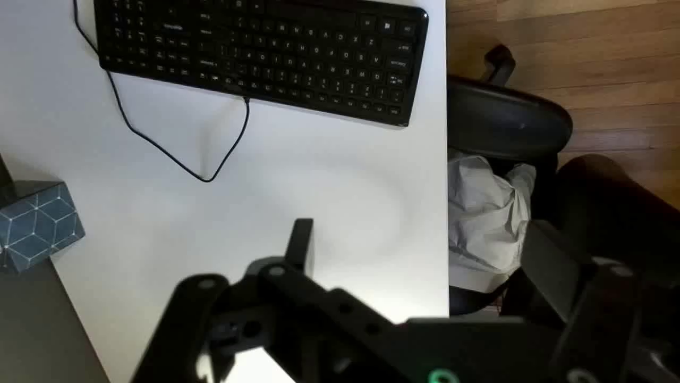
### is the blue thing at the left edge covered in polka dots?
No, it has a geometric line pattern.

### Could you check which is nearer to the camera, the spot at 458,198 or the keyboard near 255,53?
The keyboard near 255,53

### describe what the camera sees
A white tabletop with a black corded keyboard, a dark blue patterned object at the left, black gripper parts at the bottom, and a dark chair with crumpled pale material on it over a wood floor at the right.

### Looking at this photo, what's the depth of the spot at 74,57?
58.3 centimeters

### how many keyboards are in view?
There is one keyboard.

